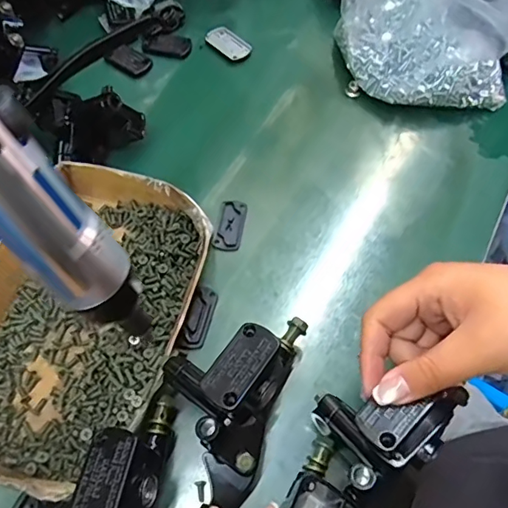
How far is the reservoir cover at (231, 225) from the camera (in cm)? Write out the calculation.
Edges: (236, 200), (224, 251)
Actual size ~ 4.4 cm
Size in the image = sqrt((236 - 224)**2 + (251 - 200)**2) = 52 px
Focal length ~ 490 px
Depth = focal length * actual size / size in the image = 490 * 4.4 / 52 = 41.5 cm
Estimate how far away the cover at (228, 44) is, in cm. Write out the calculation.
Edges: (210, 30), (246, 57)
Actual size ~ 4.8 cm
Size in the image = sqrt((246 - 210)**2 + (57 - 30)**2) = 45 px
Depth = focal length * actual size / size in the image = 490 * 4.8 / 45 = 52.3 cm
